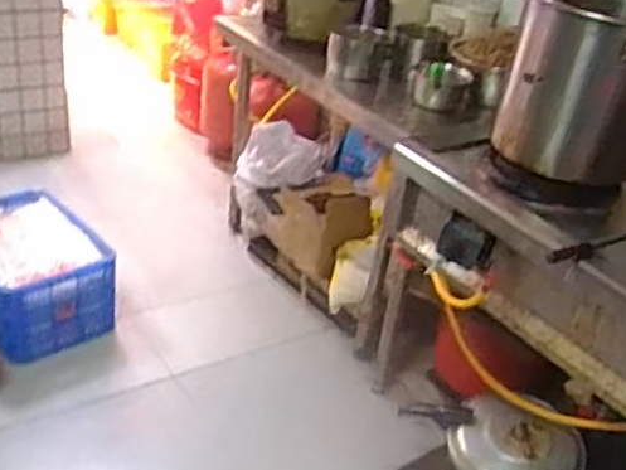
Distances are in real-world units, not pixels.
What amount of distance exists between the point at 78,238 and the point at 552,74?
1.43 m

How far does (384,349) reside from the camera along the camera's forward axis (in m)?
2.15

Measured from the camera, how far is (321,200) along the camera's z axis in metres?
2.26

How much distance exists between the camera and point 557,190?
70.68 inches

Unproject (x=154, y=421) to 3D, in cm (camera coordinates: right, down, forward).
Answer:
(-41.7, 48.9, 200.5)

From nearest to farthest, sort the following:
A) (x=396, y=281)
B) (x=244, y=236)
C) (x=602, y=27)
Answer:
1. (x=602, y=27)
2. (x=396, y=281)
3. (x=244, y=236)

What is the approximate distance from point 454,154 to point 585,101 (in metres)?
0.63

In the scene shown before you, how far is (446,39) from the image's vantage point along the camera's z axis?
2129 millimetres

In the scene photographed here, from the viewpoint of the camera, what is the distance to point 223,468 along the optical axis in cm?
189.6

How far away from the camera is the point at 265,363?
212.5cm

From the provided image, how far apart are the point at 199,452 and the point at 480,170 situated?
0.97 metres

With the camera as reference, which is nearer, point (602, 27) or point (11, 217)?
point (602, 27)

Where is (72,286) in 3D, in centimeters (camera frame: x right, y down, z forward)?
(-66.7, 14.3, 213.5)

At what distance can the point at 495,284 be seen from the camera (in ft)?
5.64

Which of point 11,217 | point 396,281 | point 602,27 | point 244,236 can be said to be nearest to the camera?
point 602,27

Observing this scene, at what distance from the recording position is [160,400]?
2.07 metres

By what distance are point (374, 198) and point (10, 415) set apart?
1139 millimetres

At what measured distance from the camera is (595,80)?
1521mm

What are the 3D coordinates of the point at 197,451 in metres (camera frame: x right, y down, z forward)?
(-0.293, 0.547, 1.928)

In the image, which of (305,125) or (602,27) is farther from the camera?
(305,125)

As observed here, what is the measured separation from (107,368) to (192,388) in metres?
0.27

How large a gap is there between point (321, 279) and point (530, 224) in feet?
2.69
